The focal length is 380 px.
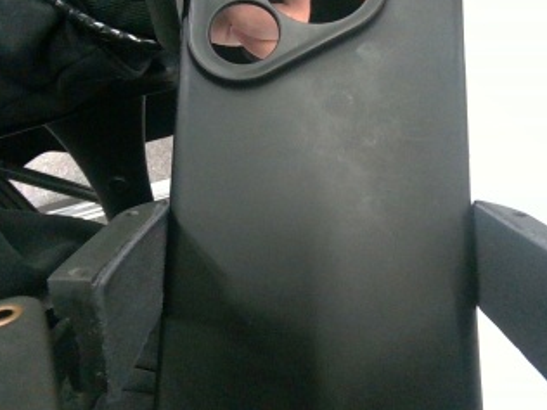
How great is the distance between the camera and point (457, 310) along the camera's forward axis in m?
0.079

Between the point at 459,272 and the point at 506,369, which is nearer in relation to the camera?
the point at 459,272

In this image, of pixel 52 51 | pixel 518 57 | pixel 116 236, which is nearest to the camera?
pixel 116 236

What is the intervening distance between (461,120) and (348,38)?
0.032 metres

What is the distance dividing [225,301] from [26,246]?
1.032 ft

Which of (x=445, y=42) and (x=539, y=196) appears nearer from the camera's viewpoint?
(x=445, y=42)

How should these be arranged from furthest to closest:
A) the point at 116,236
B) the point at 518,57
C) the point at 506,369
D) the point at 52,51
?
1. the point at 518,57
2. the point at 52,51
3. the point at 506,369
4. the point at 116,236

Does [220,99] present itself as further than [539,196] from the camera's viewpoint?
No

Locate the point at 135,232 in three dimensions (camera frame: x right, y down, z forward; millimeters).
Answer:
(-27, 5, 73)

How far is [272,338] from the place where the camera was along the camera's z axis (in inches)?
3.18

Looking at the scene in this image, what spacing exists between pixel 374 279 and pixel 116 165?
0.427 metres

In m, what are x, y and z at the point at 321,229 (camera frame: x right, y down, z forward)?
(0.010, 0.005, 0.082)

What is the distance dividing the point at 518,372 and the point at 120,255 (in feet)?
0.728

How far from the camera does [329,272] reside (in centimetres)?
8.1

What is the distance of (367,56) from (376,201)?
3.4 cm

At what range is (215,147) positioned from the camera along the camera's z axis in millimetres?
88

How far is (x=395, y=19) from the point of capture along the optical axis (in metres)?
0.088

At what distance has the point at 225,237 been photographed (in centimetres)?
8.4

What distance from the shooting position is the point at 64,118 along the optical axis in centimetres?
38.4

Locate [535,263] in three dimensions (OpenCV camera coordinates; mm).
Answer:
(48, 11, 67)

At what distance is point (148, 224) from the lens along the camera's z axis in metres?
0.078

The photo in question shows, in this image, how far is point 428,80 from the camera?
85 millimetres

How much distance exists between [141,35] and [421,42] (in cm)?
21.7
